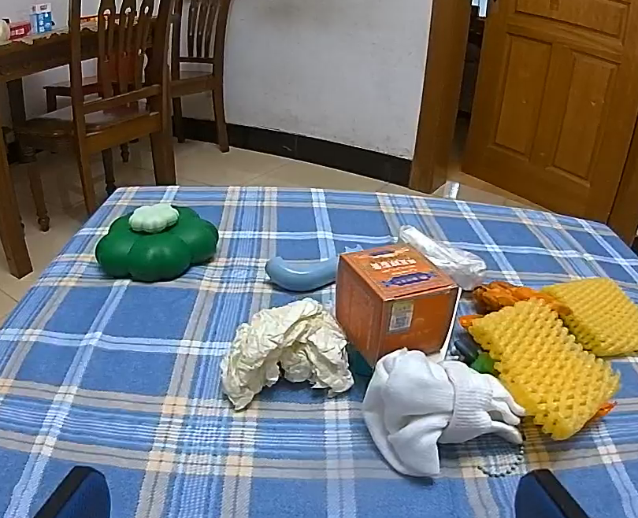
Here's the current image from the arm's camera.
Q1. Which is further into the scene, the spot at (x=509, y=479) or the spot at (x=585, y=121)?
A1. spot at (x=585, y=121)

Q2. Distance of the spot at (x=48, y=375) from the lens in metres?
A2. 0.25

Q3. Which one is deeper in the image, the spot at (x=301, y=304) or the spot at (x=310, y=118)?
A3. spot at (x=310, y=118)

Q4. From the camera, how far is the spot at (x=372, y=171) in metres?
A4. 2.17

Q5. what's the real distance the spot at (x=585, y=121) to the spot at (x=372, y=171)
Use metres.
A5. 0.99

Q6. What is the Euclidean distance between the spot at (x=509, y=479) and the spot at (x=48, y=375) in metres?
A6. 0.26

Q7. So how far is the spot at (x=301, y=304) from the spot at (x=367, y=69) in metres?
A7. 1.93

